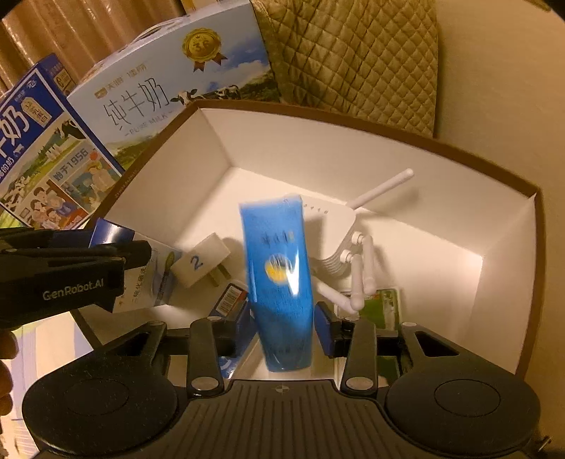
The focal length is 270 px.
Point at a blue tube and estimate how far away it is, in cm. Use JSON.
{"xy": [281, 300], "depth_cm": 14.7}
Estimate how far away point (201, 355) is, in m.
0.070
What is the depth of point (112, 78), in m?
0.237
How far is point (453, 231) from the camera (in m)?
0.221
